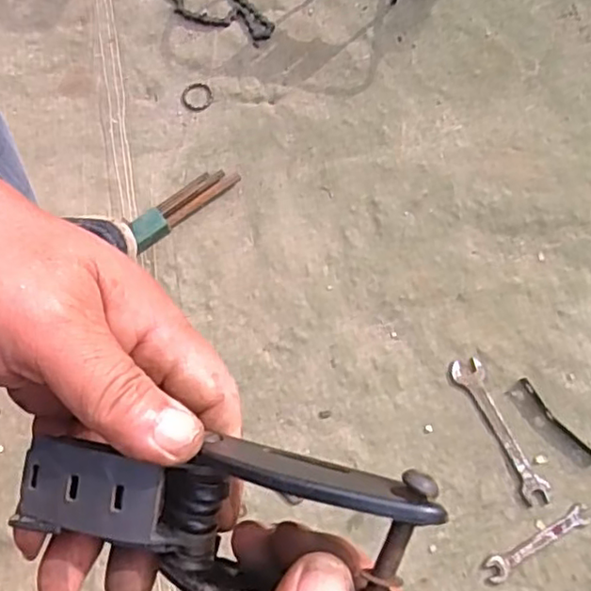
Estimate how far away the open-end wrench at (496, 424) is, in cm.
64.1
